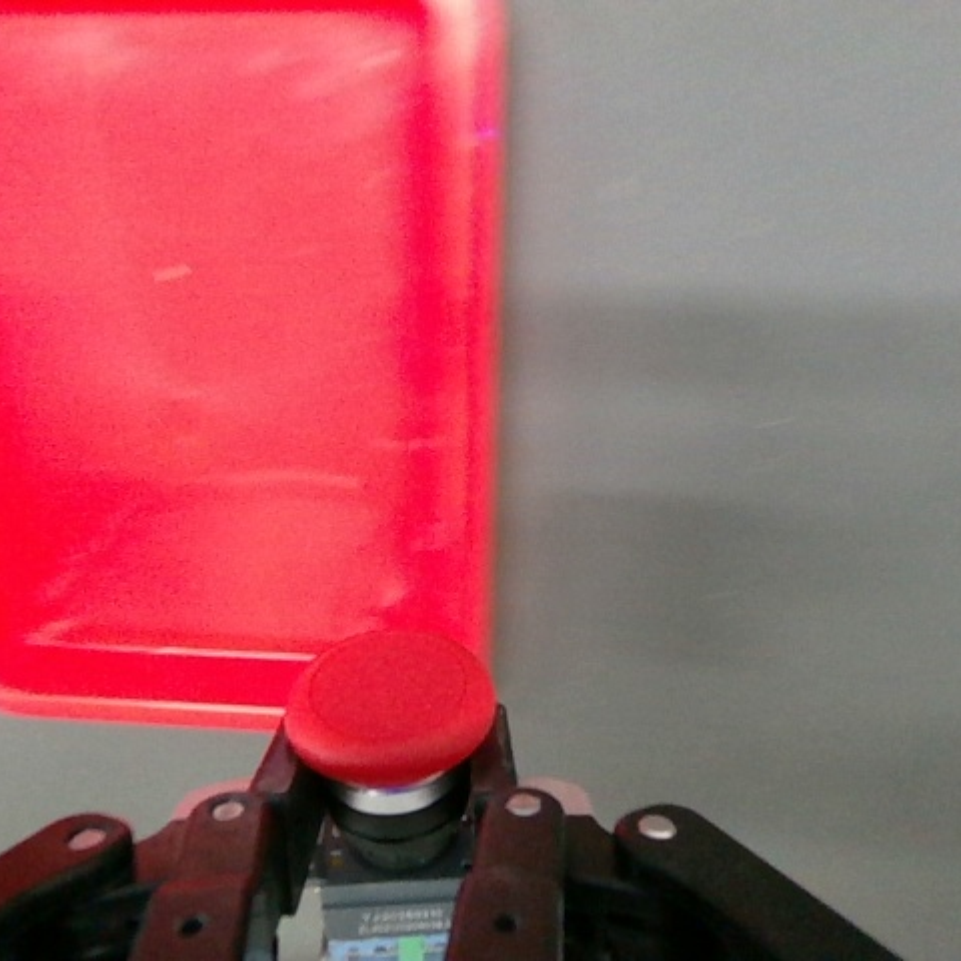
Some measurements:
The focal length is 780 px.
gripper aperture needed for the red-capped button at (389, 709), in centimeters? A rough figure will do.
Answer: It measures about 4 cm.
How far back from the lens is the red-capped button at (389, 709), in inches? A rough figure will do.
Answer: Close to 5 in.
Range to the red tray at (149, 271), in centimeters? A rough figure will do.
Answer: 31 cm, roughly.
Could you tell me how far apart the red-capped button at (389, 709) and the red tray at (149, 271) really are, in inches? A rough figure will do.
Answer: roughly 10 in
